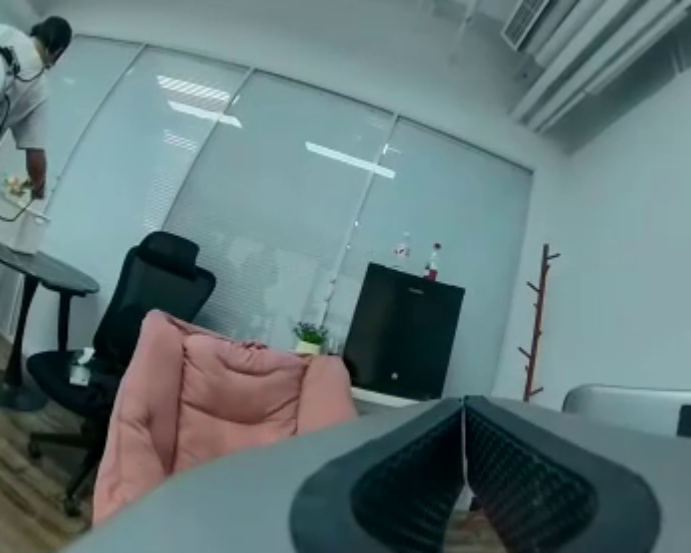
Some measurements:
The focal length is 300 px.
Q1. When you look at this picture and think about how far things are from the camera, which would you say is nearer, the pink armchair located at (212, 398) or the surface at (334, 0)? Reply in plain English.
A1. The pink armchair located at (212, 398), it seems.

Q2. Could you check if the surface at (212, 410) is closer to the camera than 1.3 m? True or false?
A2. True.

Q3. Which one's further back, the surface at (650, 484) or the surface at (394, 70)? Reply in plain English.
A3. The farther one is the surface at (394, 70).

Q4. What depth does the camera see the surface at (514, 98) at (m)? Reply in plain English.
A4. The camera is 1.85 m from the surface at (514, 98).

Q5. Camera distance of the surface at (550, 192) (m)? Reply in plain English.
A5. Estimated at 1.74 m.

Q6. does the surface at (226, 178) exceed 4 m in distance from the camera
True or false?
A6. False.

